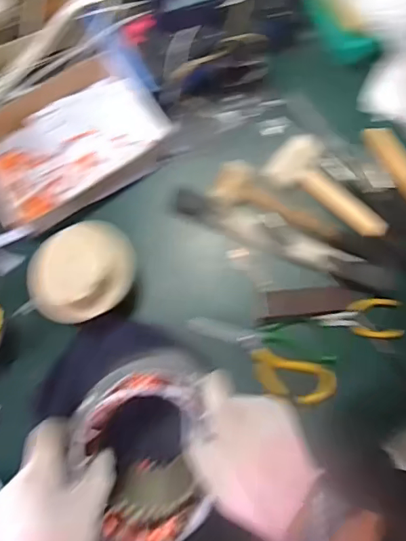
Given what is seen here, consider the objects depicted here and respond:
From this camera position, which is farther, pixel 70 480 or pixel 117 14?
pixel 117 14

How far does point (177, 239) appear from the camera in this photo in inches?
29.21

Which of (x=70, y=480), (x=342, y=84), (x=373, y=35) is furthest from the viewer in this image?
(x=342, y=84)

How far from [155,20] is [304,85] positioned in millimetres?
261

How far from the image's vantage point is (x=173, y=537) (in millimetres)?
494

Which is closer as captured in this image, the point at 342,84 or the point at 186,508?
the point at 186,508

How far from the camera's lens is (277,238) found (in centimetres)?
68.0

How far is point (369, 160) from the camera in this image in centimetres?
69.2

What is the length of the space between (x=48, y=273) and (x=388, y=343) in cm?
45.7

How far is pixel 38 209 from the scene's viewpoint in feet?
2.384

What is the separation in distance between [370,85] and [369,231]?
22.3cm

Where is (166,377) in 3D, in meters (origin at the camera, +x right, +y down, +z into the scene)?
(-0.035, 0.094, 0.507)

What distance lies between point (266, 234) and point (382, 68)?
303 mm

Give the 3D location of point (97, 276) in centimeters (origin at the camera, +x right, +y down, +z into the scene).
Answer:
(-12.0, -0.1, 56.7)

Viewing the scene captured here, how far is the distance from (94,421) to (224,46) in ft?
1.556

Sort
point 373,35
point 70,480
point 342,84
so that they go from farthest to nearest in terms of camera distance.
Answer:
point 342,84 → point 373,35 → point 70,480

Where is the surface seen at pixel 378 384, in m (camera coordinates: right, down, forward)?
(0.237, 0.139, 0.702)

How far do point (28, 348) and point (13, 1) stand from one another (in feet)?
1.720

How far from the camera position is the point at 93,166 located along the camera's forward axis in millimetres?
706

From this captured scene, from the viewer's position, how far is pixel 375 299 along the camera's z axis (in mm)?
677

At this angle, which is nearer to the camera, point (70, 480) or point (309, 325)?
point (70, 480)

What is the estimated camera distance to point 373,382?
0.701 meters

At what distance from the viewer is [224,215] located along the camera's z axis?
0.689 meters
